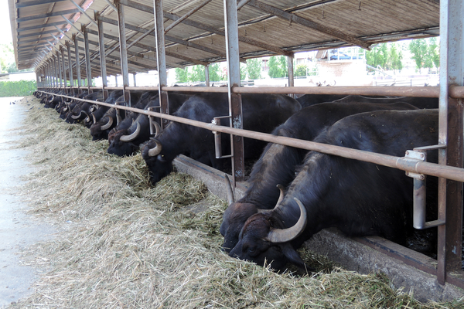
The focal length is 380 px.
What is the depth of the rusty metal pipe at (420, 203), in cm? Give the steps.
Opposite edges: (419, 179), (419, 229)
Physical span ≈ 29.4 cm
Span in the image = 229 - 179 = 50 px
Distance = focal length × physical span / span in the image = 380 × 29.4 / 50 = 223.4 cm
